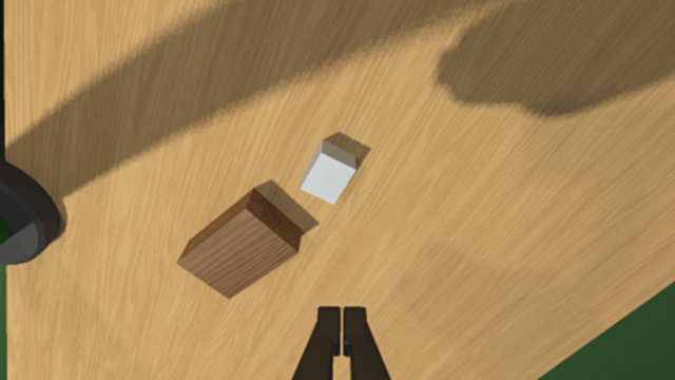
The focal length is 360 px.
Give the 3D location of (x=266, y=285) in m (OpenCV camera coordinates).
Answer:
(-0.062, 0.083, 0.312)

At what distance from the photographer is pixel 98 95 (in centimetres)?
22.4

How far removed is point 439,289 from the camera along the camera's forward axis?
312 mm

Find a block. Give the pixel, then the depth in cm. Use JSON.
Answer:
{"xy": [328, 172], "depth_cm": 22.9}

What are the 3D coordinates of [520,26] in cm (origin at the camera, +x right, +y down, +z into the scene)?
(10.2, -9.1, 20.0)

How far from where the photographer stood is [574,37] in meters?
0.203

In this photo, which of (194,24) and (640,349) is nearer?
(194,24)

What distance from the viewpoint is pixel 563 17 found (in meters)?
0.197

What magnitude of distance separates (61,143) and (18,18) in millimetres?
76

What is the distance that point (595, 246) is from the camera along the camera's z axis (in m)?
0.284

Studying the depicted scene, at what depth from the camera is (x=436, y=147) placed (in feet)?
0.787

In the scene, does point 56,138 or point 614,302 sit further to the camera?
point 614,302

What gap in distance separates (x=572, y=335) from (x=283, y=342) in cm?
27.7

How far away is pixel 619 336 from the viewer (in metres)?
1.292

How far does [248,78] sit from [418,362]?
31.8 centimetres

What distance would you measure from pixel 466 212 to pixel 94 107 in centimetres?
26.2

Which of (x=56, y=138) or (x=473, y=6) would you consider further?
(x=56, y=138)

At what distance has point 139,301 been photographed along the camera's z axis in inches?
12.78
